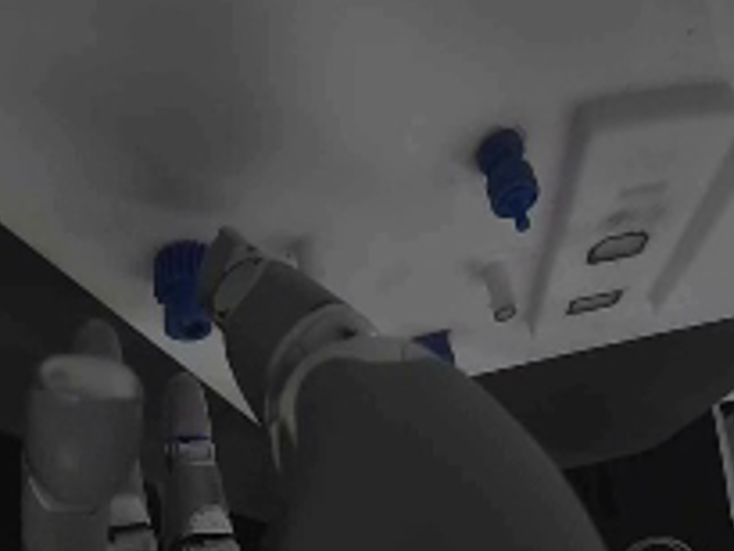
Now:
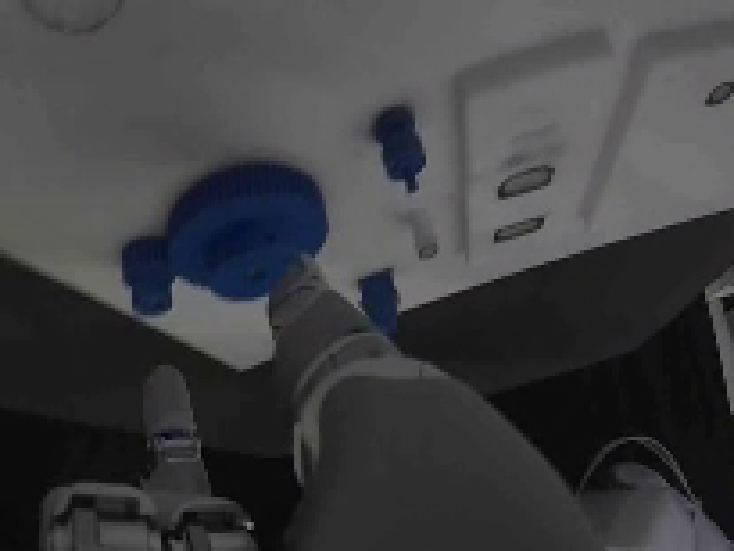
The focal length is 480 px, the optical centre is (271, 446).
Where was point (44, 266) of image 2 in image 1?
[62, 258]
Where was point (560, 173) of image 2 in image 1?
[651, 242]
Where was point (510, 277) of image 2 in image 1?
[564, 358]
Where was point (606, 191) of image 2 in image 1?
[688, 270]
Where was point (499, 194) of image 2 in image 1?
[588, 258]
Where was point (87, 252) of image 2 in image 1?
[116, 249]
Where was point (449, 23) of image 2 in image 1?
[587, 35]
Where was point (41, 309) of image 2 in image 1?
[51, 314]
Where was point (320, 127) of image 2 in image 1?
[421, 135]
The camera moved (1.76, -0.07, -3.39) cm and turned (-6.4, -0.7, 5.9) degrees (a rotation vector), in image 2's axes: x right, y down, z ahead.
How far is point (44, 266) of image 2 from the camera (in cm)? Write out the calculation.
In image 1: (62, 258)
Lens distortion: too large to triangulate
Estimated depth ≈ 17.1 cm
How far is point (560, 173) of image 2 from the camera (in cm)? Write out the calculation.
In image 1: (651, 242)
Lens distortion: too large to triangulate
Estimated depth ≈ 16.2 cm
